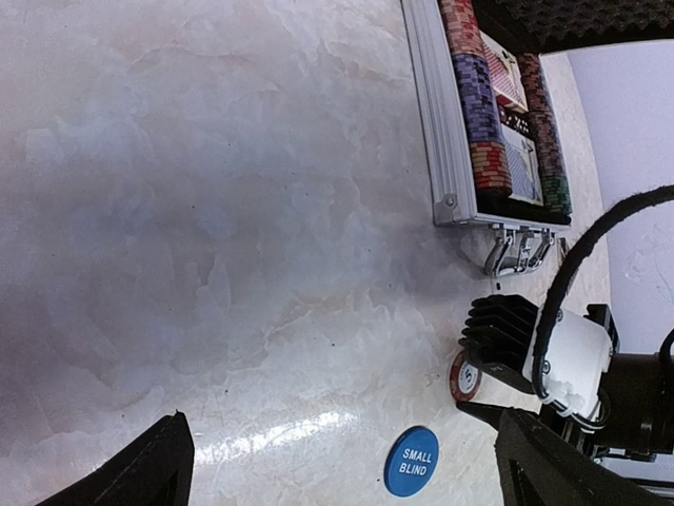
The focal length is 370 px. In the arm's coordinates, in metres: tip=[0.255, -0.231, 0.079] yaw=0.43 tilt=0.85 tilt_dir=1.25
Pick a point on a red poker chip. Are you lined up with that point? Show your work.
Red poker chip: pixel (464, 376)
Where the gripper would land if lowered straight down: (238, 388)
Gap right in the image ~ 0.170 m
Gap up in the image ~ -0.021 m, ignoring height (the point only appears above the landing spot because of the viewpoint)
Image right, in the arm's axes = (cos(yaw), sin(yaw)) = (cos(0.43), sin(0.43)) = (0.909, 0.417)
Image up, in the arm's axes = (-sin(yaw), cos(yaw)) = (-0.417, 0.909)
Move = gap right * image right + gap up * image up = 0.170 * (0.909, 0.417) + (-0.021) * (-0.417, 0.909) = (0.163, 0.052) m
Goal = tip + move = (0.255, -0.231) + (0.163, 0.052) = (0.418, -0.179) m
Distance to move = sqrt(0.163**2 + 0.052**2) = 0.171 m
Lined up (within 0.02 m)? 0.171 >= 0.02, so no
